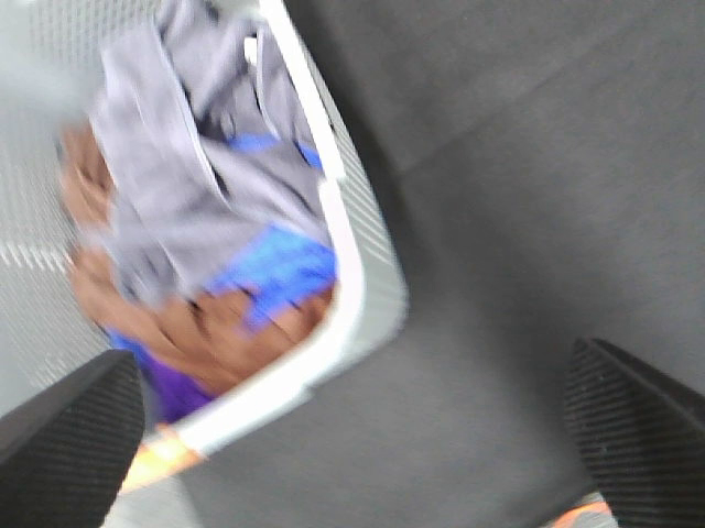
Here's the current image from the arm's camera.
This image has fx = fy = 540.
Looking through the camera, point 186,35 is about 456 mm away.
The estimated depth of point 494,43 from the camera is 445 mm.
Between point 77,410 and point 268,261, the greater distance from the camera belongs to point 268,261.
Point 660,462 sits 90 mm from the camera.
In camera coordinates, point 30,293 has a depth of 404 mm.
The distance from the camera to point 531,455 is 397 mm.
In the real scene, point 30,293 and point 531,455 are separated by 385 mm, point to point.
